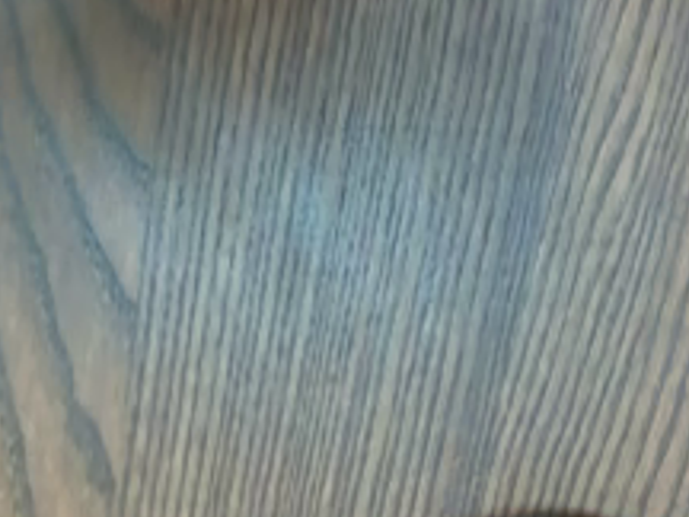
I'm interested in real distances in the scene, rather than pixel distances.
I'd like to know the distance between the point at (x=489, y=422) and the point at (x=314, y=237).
6.6 cm

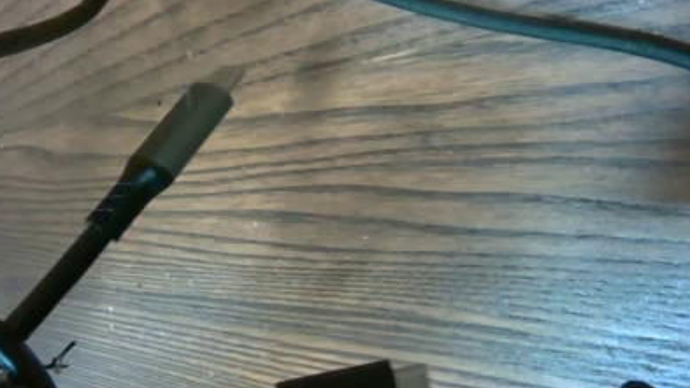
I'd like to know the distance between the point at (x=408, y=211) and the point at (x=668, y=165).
6.1 cm

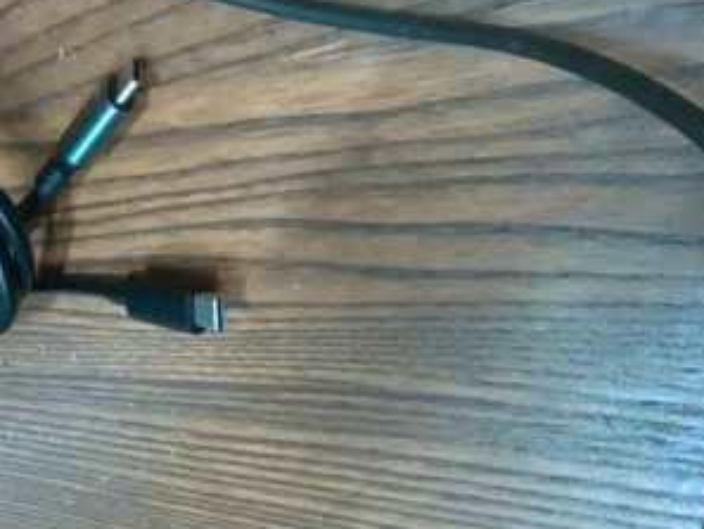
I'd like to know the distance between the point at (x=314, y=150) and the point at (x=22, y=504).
18.9 cm

